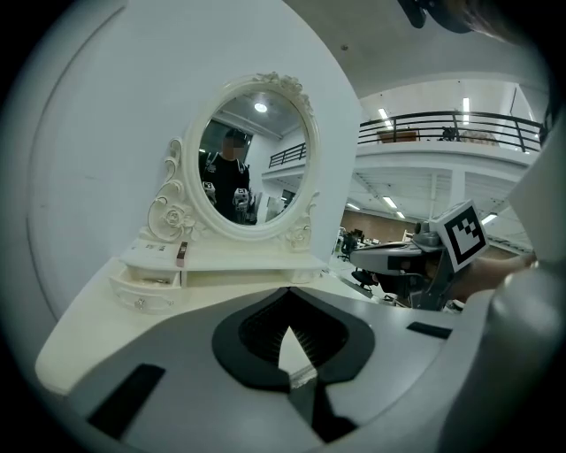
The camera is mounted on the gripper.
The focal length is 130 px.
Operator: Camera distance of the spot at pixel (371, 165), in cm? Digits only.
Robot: 236
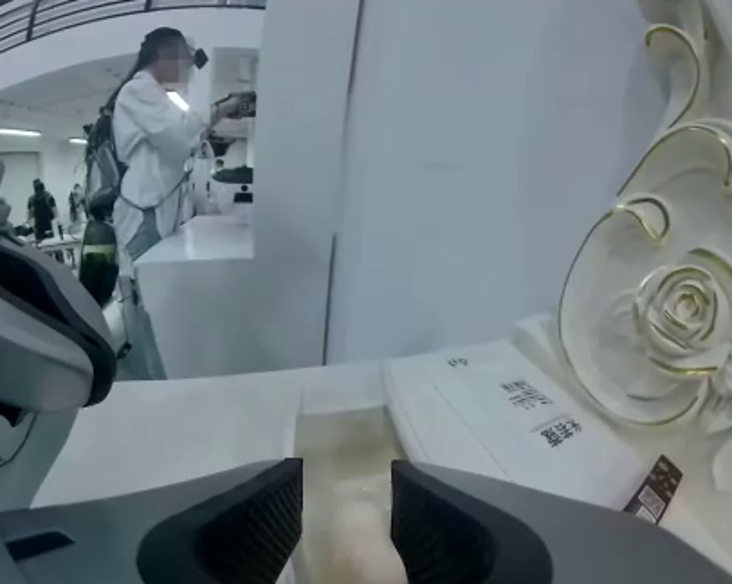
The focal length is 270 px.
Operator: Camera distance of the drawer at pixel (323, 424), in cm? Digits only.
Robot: 17
